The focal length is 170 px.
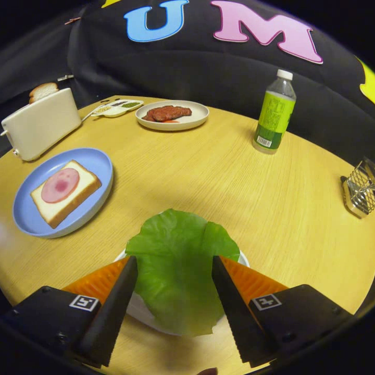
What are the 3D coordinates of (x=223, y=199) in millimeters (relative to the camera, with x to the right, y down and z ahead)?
(57, 21, 265)

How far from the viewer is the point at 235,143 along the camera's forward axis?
0.38m

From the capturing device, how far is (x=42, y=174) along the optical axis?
0.25 m

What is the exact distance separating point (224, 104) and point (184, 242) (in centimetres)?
58.3

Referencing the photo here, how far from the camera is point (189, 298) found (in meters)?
0.12

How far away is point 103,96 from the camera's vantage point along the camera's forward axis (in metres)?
0.80

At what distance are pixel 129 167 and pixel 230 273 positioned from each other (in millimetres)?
276

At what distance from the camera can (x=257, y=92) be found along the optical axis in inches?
17.66

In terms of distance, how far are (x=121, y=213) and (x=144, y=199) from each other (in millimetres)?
44

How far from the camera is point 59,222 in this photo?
7.66 inches

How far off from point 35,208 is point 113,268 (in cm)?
22.6

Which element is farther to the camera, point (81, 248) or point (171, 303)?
point (81, 248)

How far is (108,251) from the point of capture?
0.20 m

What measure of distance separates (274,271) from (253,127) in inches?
16.47

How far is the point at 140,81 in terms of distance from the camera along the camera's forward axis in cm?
62.6

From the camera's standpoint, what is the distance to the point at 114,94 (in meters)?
0.76

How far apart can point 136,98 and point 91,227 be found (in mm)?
674

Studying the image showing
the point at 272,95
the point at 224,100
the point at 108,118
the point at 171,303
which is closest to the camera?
the point at 171,303

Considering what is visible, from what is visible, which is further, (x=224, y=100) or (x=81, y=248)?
(x=224, y=100)

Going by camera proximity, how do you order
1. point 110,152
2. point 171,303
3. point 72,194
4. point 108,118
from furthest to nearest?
point 108,118
point 110,152
point 72,194
point 171,303

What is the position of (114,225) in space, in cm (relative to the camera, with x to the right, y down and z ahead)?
(-10.6, 6.3, 22.5)

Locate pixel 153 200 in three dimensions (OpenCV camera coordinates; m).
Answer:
(-0.052, 0.023, 0.261)

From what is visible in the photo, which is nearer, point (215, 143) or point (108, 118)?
point (215, 143)
